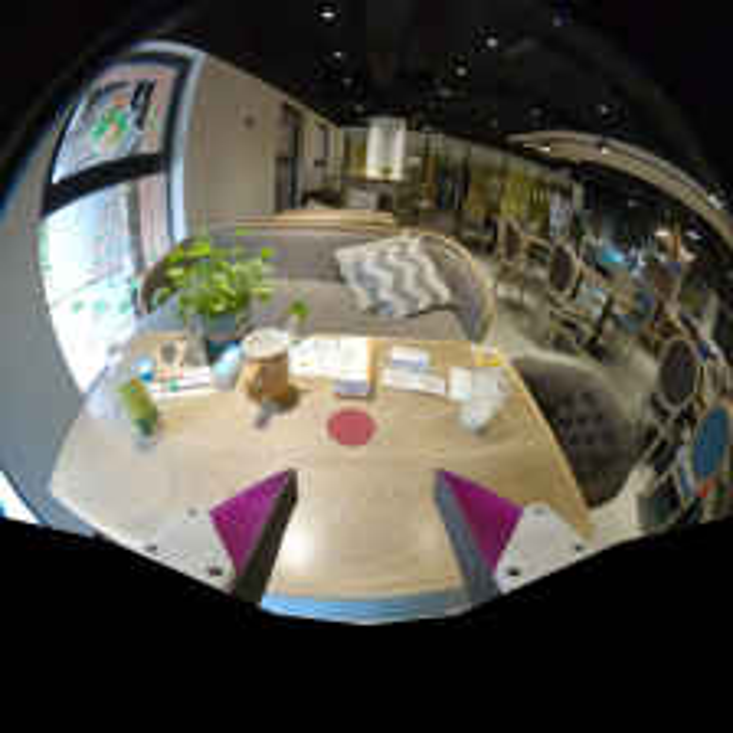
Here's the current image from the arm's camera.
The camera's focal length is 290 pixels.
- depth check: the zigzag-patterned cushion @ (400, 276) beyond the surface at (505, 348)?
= no
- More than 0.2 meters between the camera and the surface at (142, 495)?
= yes
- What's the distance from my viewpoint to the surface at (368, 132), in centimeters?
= 439.9
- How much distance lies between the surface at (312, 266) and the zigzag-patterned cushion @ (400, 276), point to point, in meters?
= 0.524
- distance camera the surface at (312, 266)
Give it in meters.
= 1.526
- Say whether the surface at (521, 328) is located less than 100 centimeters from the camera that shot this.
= no
